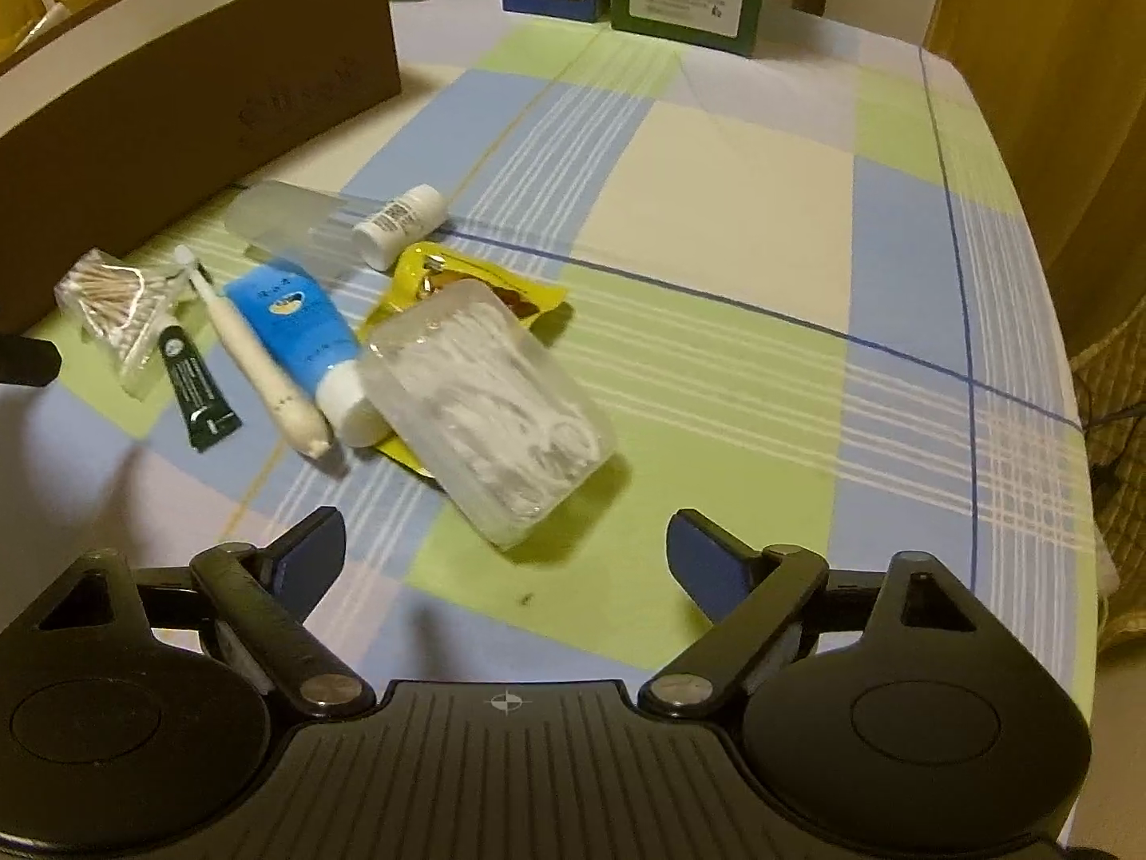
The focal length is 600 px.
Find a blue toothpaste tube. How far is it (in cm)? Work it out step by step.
Position in the image: (296, 320)
Edge pixels: (289, 373), (350, 327)
Apparent size = sqrt((350 - 289)^2 + (373 - 327)^2) = 76 px
Physical size ≈ 3.2 cm
Distance = focal length * physical size / apparent size = 600 * 3.2 / 76 = 25.3 cm
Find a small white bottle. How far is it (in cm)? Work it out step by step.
Position in the image: (416, 212)
Edge pixels: (360, 256), (437, 191)
Apparent size = sqrt((437 - 360)^2 + (256 - 191)^2) = 101 px
Physical size ≈ 5.3 cm
Distance = focal length * physical size / apparent size = 600 * 5.3 / 101 = 31.5 cm
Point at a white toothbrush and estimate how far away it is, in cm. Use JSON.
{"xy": [296, 418], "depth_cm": 21.7}
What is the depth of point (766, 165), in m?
0.331
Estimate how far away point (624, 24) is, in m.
0.439
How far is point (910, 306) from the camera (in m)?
0.262
